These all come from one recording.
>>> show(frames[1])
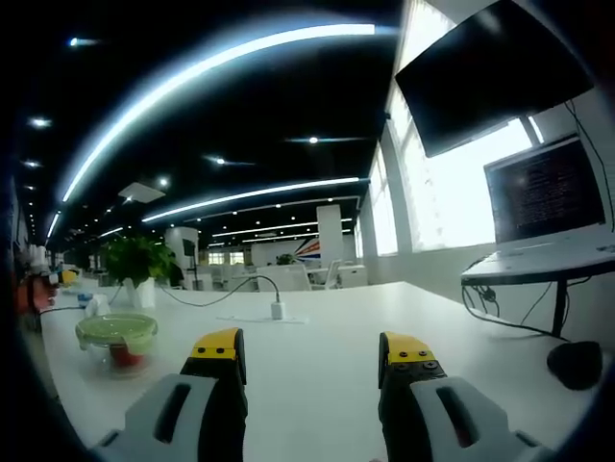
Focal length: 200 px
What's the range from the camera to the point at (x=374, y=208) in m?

Depth: 4.18 metres.

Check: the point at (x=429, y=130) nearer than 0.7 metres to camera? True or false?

true

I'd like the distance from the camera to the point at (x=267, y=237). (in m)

Roughly 5.18 metres from the viewpoint.

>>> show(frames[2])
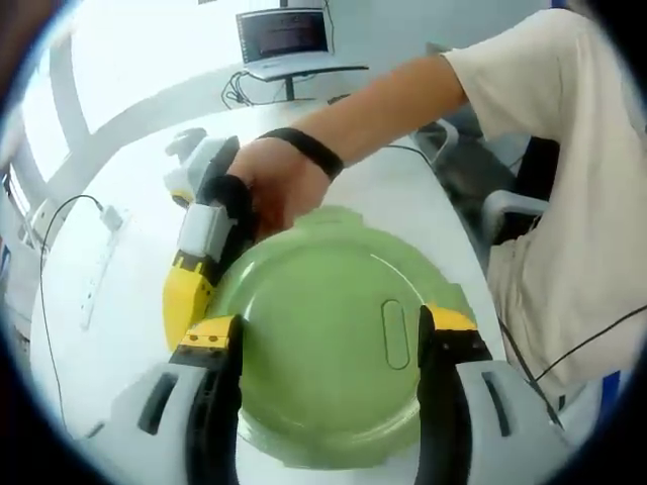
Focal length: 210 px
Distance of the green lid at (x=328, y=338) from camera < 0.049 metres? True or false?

false

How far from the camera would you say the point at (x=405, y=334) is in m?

Roughly 0.11 metres from the viewpoint.

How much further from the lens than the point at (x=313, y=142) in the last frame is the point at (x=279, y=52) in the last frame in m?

The gap is 0.38 metres.

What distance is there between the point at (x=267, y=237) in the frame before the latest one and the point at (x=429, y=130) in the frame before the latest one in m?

They're about 5.01 metres apart.

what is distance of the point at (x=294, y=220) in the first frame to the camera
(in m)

Around 5.41 metres.

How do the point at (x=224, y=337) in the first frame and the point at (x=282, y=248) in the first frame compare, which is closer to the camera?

The point at (x=224, y=337) in the first frame is the nearer one.

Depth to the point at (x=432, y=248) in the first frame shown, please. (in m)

Estimated at 1.54 metres.

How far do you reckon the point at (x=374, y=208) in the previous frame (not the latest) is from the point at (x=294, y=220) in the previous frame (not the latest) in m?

I'd say 2.21 metres.

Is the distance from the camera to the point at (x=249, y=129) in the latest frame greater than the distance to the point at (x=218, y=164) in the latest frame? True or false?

true

